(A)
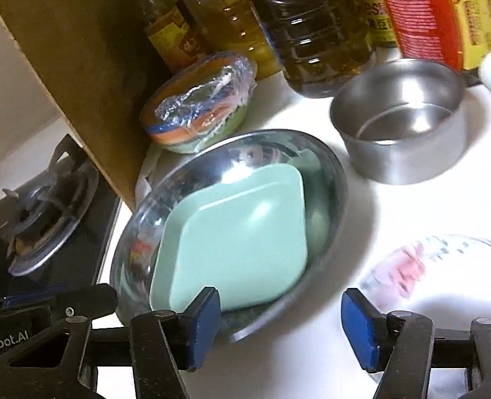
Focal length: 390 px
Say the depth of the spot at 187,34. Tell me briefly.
Somewhere near 50.7cm.

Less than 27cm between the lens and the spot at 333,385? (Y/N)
Y

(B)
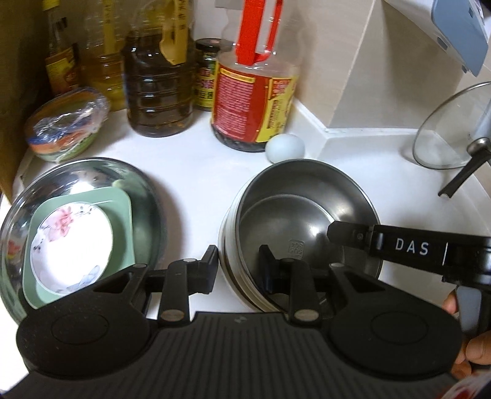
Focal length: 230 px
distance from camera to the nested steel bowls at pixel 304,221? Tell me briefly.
The camera is 19.2cm from the nested steel bowls at pixel 304,221.

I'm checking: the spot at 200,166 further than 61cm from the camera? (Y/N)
N

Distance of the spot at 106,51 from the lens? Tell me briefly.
28.1cm.

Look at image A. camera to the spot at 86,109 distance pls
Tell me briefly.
That's 38.3cm.

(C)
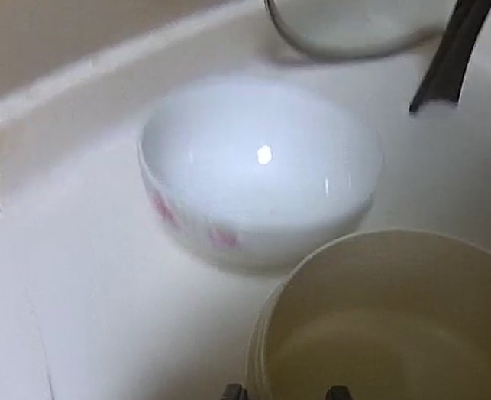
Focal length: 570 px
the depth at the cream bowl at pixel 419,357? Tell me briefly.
Roughly 19.8cm.

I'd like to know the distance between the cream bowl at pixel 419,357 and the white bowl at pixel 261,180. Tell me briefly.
Somewhere around 16.3cm.

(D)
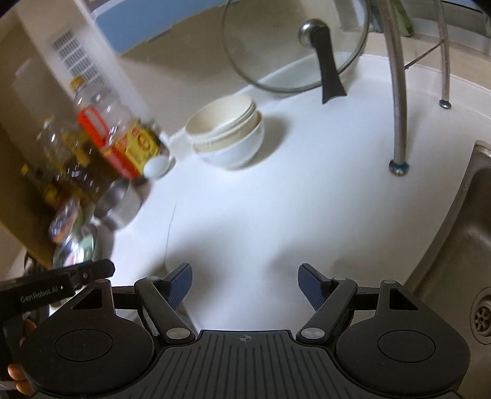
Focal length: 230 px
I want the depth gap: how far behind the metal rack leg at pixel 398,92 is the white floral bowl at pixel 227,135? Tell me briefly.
Estimated 12.2cm.

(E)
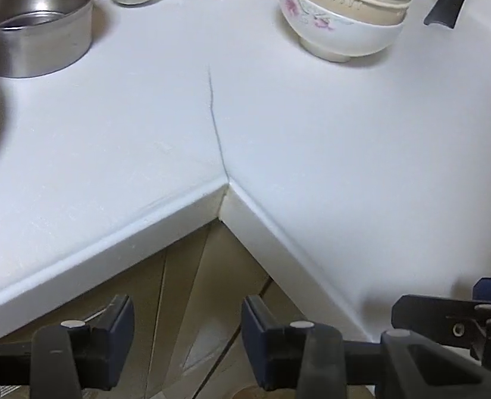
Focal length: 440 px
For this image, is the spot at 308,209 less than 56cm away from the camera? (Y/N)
Y

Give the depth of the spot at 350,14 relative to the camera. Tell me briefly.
It's roughly 33.1cm from the lens.

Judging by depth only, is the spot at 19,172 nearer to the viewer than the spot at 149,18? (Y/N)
Y

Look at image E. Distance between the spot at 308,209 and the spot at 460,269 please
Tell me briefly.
Roughly 12.1cm in a straight line.

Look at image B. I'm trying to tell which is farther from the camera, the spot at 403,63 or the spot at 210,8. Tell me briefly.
The farther one is the spot at 210,8.

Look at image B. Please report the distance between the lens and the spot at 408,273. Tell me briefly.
Depth: 23.4cm.

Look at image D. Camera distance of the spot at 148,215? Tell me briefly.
Somewhere near 40.6cm.

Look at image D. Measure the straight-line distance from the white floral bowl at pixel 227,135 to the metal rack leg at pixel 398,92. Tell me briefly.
22.4cm

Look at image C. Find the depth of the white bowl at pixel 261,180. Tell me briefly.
33.5cm from the camera.

